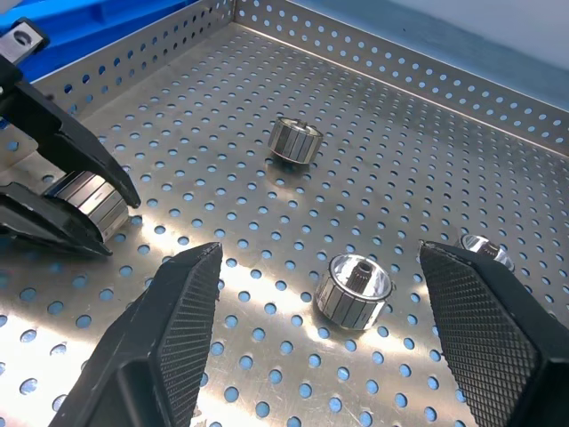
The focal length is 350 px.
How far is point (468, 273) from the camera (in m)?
0.078
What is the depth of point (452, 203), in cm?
29.5
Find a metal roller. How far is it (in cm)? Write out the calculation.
Position in the image: (295, 140)
Endpoints: (272, 132), (317, 149)
Size in the image = sqrt((317 - 272)^2 + (149 - 132)^2) = 48 px
Real size ≈ 3.5 cm
Depth = focal length * real size / size in the image = 350 * 3.5 / 48 = 25.5 cm
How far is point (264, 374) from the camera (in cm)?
16.9
